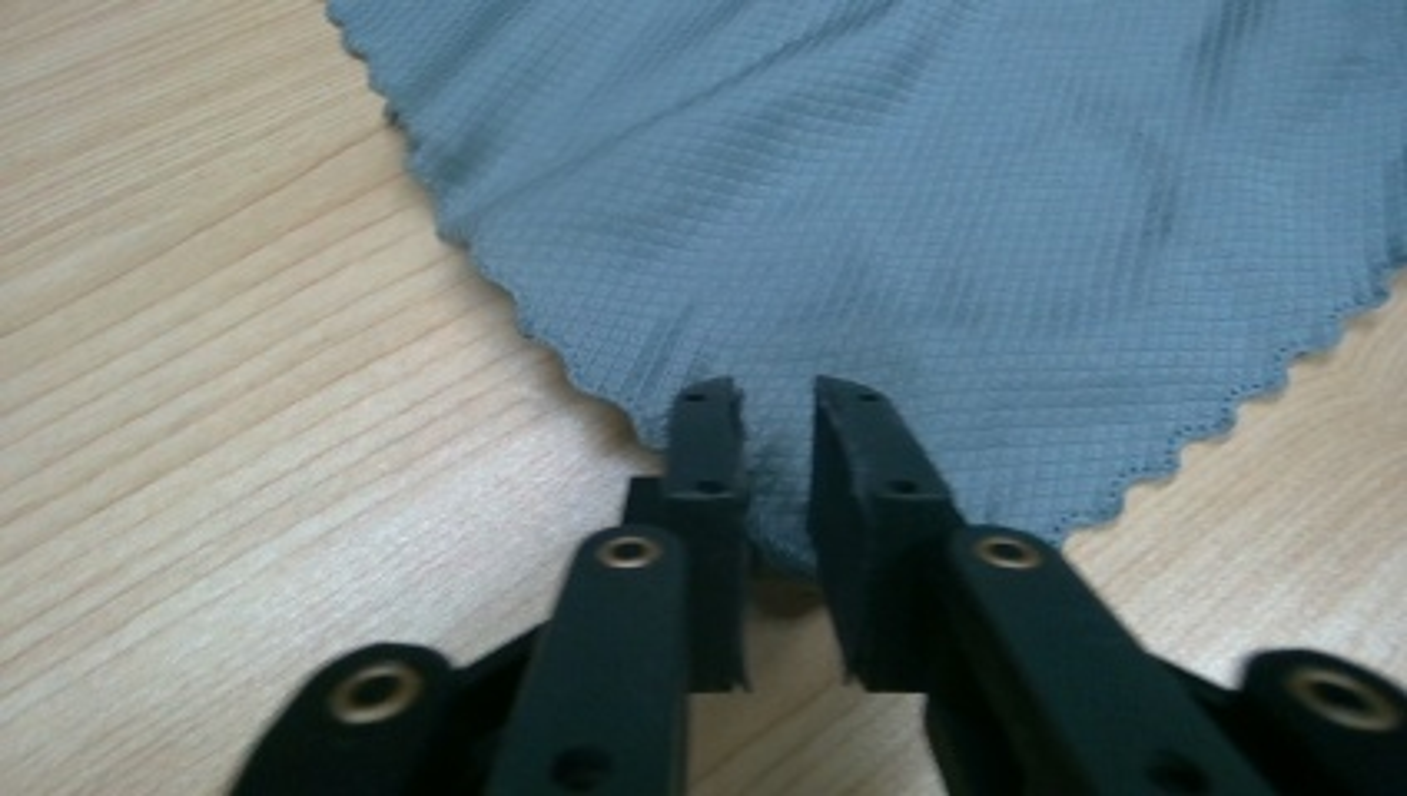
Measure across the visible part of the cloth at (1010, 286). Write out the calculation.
True size: about 14.4 cm
Edges: (506, 286), (1385, 286)
Size in the image = 1385 - 506 = 879 px
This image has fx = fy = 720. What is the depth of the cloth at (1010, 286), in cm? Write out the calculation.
Depth = focal length * true size / size in the image = 720 * 14.4 / 879 = 11.8 cm
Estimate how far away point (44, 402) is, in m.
0.12
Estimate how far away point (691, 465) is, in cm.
7.7
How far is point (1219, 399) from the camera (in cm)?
10.4
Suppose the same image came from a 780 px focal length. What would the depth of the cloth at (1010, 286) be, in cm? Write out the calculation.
Depth = focal length * true size / size in the image = 780 * 14.4 / 879 = 12.8 cm
